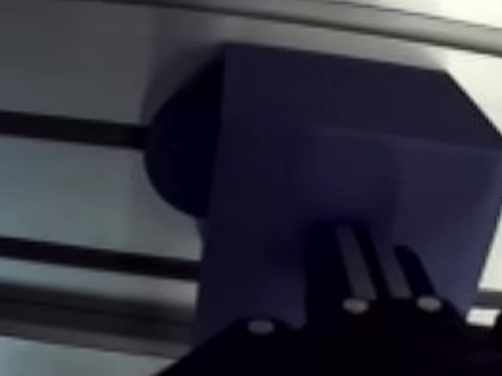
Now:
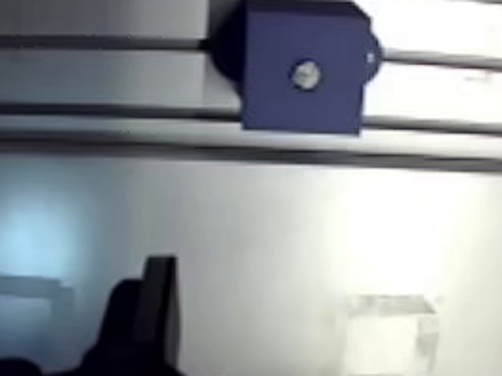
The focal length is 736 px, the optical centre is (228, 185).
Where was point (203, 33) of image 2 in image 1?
[136, 113]
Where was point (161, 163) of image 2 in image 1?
[46, 343]
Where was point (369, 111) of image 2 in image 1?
hidden
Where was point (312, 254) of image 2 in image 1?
out of view
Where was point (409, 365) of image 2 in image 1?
out of view
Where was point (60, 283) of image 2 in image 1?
out of view
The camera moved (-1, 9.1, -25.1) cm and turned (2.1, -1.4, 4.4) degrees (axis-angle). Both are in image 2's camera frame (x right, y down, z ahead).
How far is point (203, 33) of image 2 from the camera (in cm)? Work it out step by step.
In image 1: (136, 113)
Lens distortion: small
With the camera's turn undone = (136, 113) rotated by (-2.1, 1.4, -4.4) degrees = (150, 147)
Disparity in y = 147 - 33 = 114 px
Pixels from centre = 147 - 185 = -38 px
Depth = (focal length · move down - pixels from centre · move ahead) / disparity = (736 · 9.1 - (-38) · (-25.1)) / 114 = (6697.6 - 953.8) / 114 = 5743.8 / 114 = 50.4 cm
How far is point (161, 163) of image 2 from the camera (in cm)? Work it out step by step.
In image 1: (46, 343)
Lens distortion: too large to triangulate
Depth ≈ 52.0 cm
